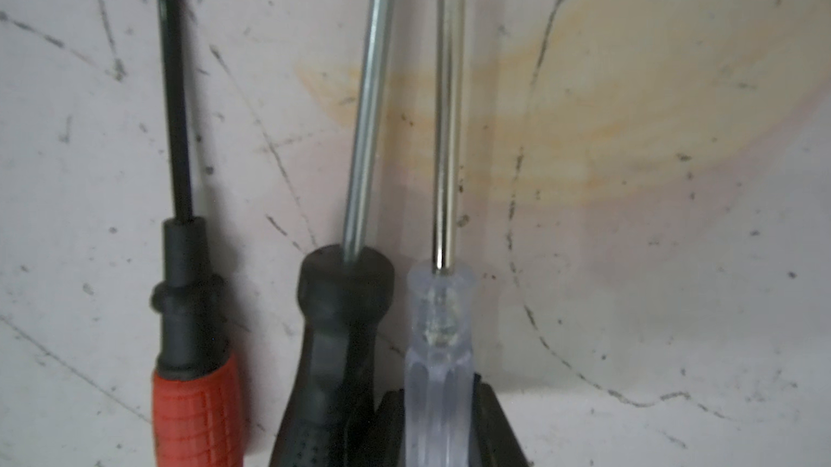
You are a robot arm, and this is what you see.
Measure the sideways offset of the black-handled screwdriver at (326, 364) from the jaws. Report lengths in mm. 23 millimetres to the left.
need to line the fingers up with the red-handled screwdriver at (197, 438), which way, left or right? Hmm, left.
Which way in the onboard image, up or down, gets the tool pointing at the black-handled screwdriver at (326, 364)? Up, toward the black-handled screwdriver at (326, 364).
